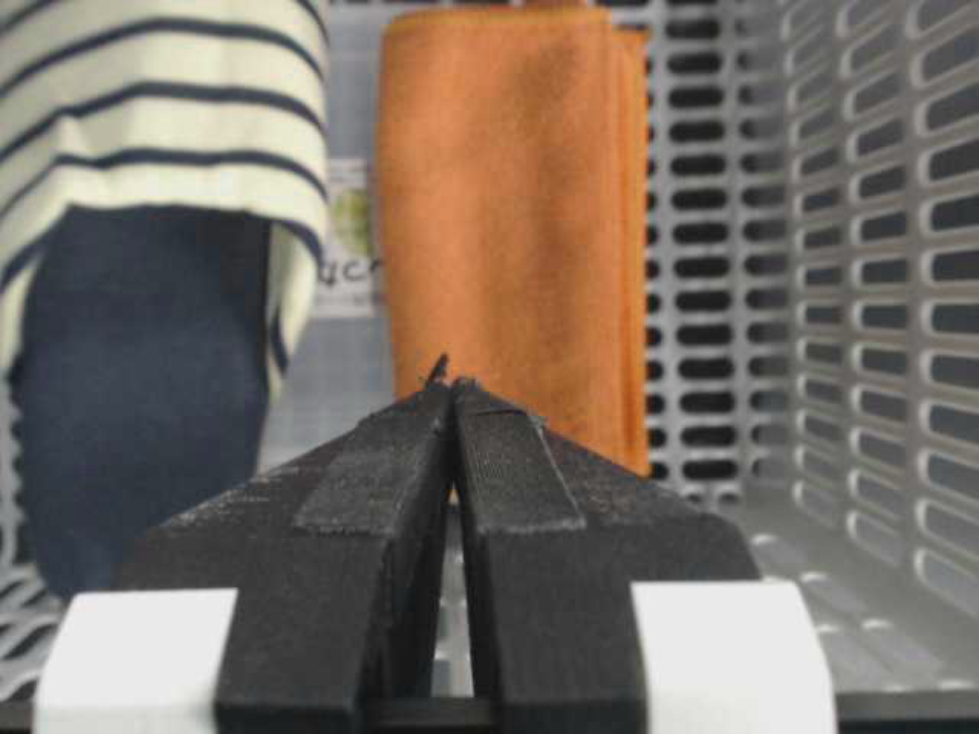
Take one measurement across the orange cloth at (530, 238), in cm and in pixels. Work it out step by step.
Physical span ≈ 9.1 cm
Edges: (377, 239), (644, 238)
Span in pixels = sqrt((644 - 377)^2 + (239 - 238)^2) = 267 px
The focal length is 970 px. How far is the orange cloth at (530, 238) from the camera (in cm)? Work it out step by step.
Depth = focal length * physical span / span in pixels = 970 * 9.1 / 267 = 33.1 cm
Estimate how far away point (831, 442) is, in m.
0.365
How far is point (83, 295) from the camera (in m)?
0.301
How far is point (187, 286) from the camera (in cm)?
30.7
